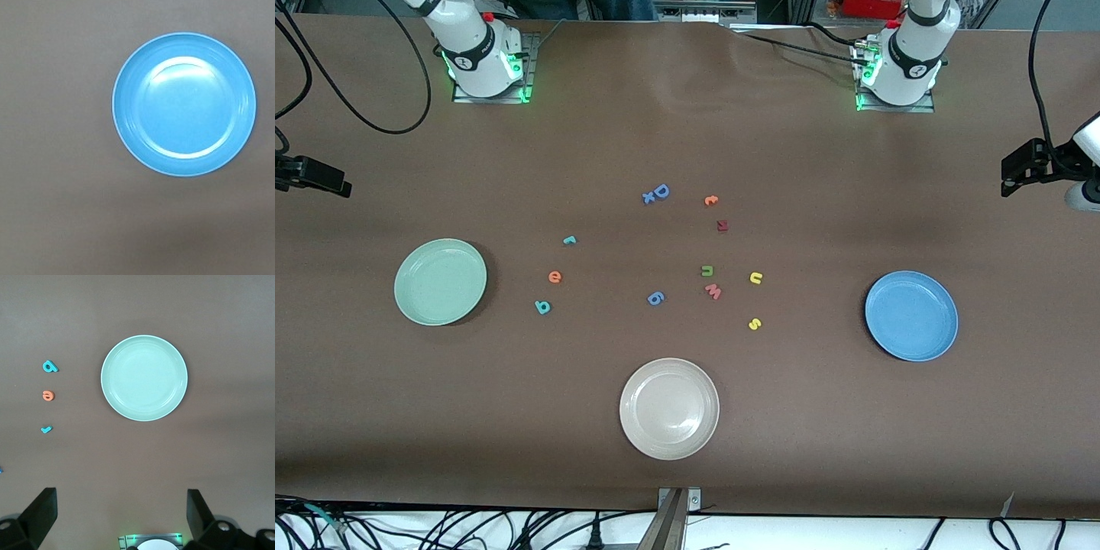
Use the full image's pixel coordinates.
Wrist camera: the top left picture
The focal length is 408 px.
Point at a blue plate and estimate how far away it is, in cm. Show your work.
Position in the image: (129, 136)
Edge pixels: (112, 105), (256, 105)
Size in the image = 256 - 112 = 144 px
Physical size ≈ 19.8 cm
Depth = focal length · physical size / size in the image = 408 · 19.8 / 144 = 56.1 cm
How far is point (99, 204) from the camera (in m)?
0.605
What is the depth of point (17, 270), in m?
0.624
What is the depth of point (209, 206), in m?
0.602
